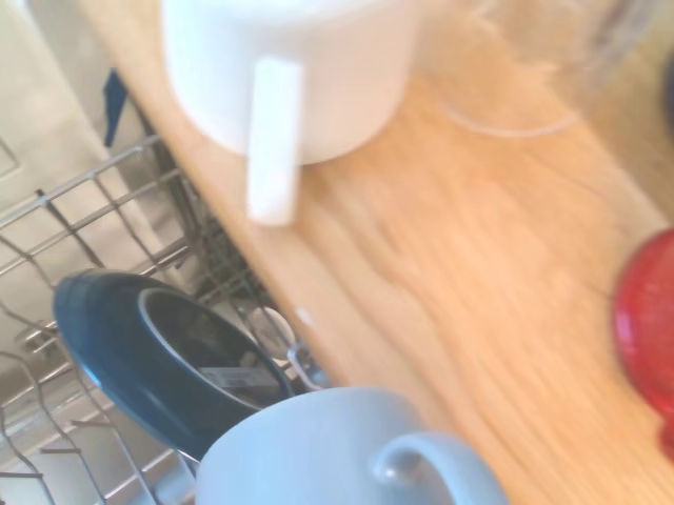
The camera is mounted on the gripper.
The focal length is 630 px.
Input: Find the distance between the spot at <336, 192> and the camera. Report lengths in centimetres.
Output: Somewhere near 25.8 cm.
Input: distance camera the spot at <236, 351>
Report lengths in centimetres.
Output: Roughly 43.4 cm.
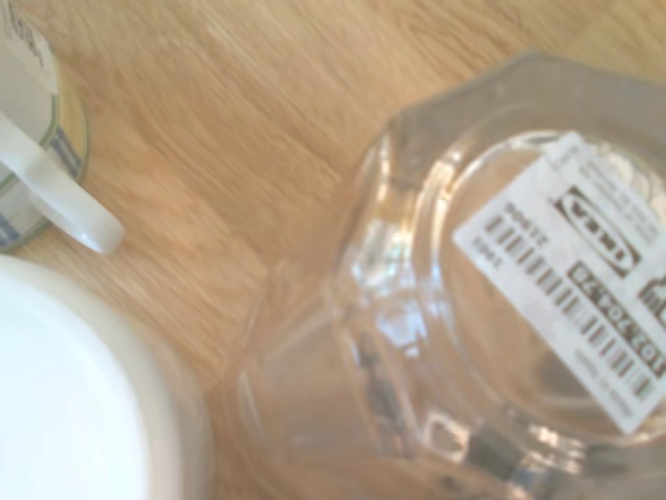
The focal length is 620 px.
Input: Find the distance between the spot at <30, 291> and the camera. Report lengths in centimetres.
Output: Somewhere near 10.9 cm.
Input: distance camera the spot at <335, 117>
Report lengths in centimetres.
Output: Roughly 22.5 cm.
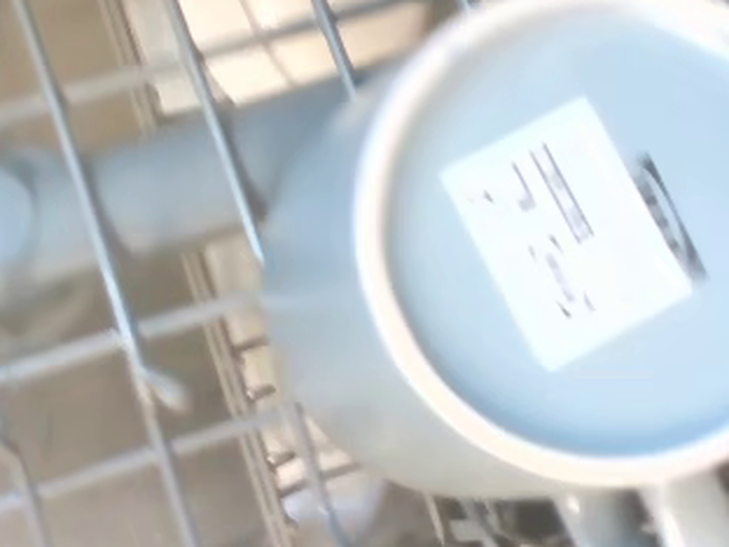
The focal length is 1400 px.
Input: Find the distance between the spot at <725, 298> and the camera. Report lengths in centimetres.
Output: Somewhere near 20.9 cm.
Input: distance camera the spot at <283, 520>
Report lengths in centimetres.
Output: Roughly 60.9 cm.
